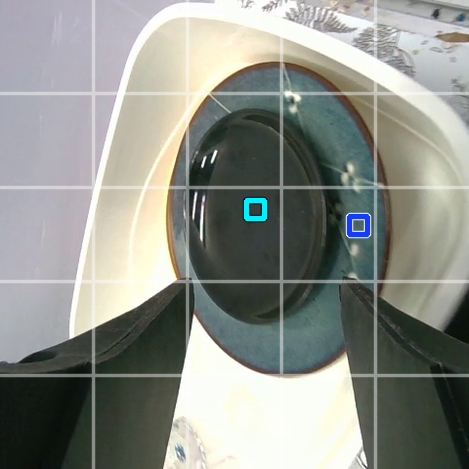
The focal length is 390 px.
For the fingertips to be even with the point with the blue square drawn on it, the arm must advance 6.6cm.
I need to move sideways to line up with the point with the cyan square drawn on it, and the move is 0.9cm left.
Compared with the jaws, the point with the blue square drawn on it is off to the right.
